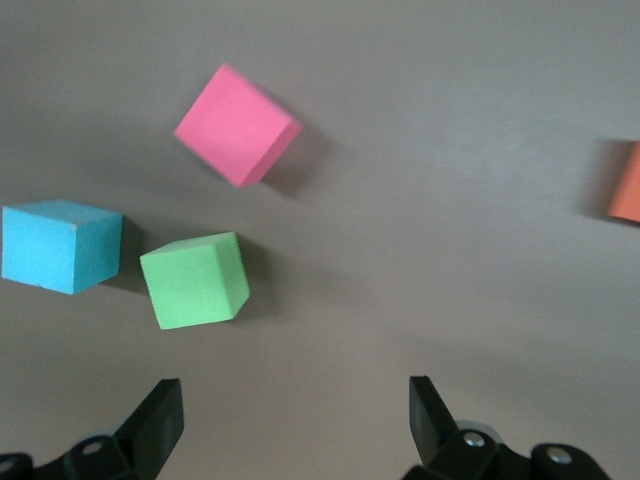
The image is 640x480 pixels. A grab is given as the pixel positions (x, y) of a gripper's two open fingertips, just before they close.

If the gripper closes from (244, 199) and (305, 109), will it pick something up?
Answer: Yes

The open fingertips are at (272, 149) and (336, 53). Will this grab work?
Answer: No

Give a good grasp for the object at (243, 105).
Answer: [[215, 172], [273, 84]]

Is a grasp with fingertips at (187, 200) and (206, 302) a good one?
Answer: No

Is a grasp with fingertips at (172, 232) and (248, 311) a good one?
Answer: Yes

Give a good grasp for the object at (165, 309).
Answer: [[195, 223], [209, 327]]

